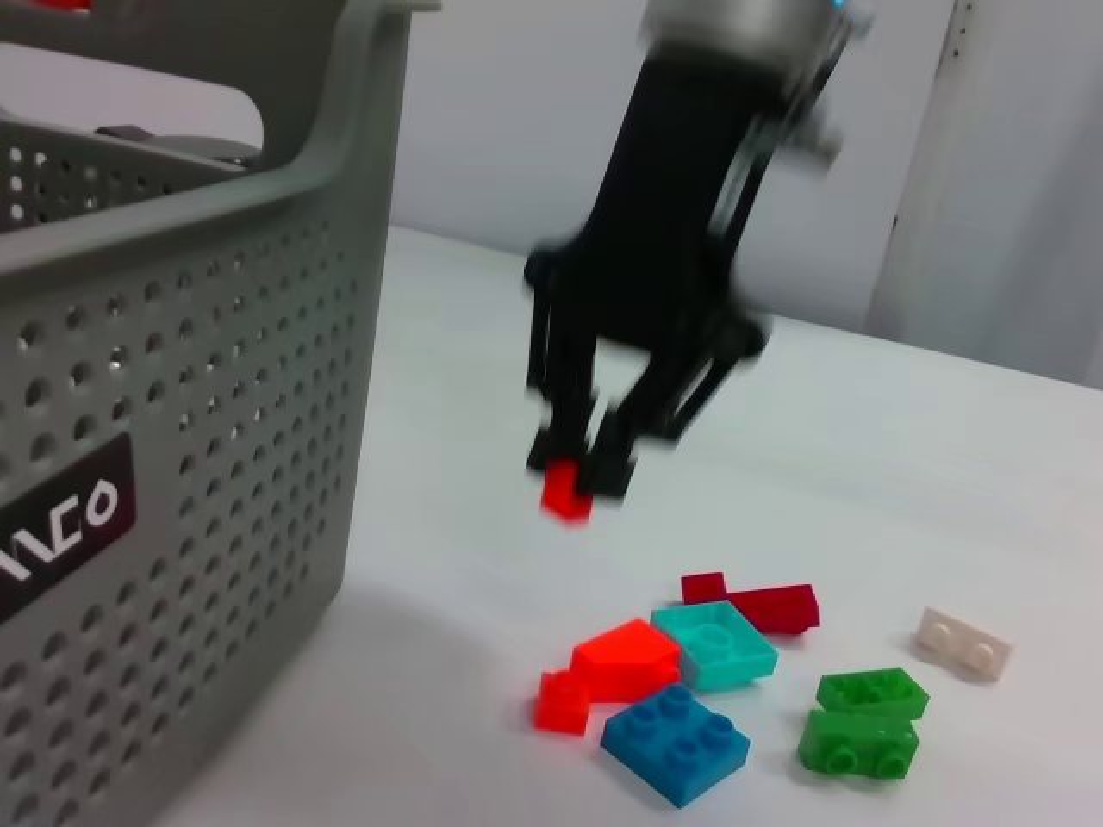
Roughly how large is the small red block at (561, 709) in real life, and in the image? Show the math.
True span ≈ 1.8 cm
Edges: (558, 732), (568, 672)
Span in pixels = sqrt((568 - 558)^2 + (732 - 672)^2) = 61 px
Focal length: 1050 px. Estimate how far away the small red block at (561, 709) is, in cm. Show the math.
Distance from the camera = focal length * true span / span in pixels = 1050 * 1.8 / 61 = 31.0 cm
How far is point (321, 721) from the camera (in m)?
0.306
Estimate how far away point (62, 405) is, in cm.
18.1
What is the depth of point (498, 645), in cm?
35.2
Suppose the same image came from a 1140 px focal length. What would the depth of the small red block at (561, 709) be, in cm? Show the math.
Distance from the camera = focal length * true span / span in pixels = 1140 * 1.8 / 61 = 33.6 cm
